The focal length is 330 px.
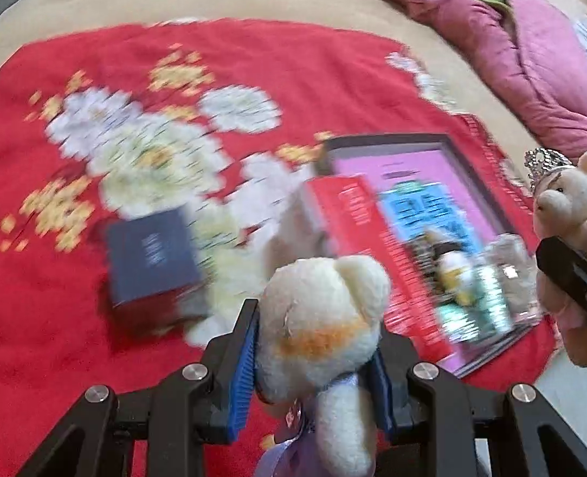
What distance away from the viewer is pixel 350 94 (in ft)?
1.662

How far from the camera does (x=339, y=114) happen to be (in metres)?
0.470

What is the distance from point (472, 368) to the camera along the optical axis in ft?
0.889

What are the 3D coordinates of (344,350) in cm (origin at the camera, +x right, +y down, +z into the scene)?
(1.3, 3.0, 8.5)

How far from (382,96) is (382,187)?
208 millimetres

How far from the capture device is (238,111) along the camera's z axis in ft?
1.406

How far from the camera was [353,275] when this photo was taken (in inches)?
3.63

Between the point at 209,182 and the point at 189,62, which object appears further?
the point at 189,62

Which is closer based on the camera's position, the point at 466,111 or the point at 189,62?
the point at 189,62

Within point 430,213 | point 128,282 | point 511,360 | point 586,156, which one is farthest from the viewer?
point 430,213

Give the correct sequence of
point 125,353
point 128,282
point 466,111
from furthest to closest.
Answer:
1. point 466,111
2. point 125,353
3. point 128,282

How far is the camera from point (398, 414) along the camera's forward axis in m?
0.068

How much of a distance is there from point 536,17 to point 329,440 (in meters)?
1.236

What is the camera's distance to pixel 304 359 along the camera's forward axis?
0.086 metres

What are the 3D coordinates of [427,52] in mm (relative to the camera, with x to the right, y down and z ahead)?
(347, -483, 720)

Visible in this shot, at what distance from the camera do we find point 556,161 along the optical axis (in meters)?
0.126

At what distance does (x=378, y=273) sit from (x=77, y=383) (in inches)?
10.75

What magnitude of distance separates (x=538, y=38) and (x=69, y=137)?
116.4 centimetres

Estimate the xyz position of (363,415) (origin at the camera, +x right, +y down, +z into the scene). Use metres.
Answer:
(0.019, 0.050, 0.084)

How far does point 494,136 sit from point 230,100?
0.518 meters

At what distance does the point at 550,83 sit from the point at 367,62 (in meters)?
0.522

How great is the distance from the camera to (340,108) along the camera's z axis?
47.8 centimetres

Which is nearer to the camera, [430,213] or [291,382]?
[291,382]
